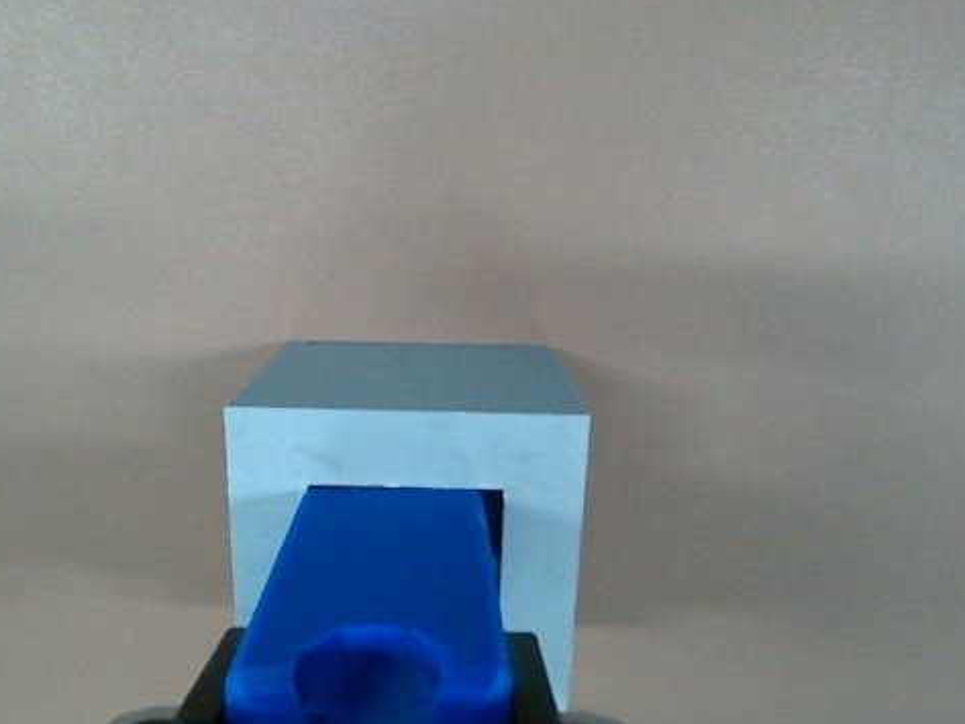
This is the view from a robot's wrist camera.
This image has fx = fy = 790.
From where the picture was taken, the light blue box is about 19.2 centimetres away.
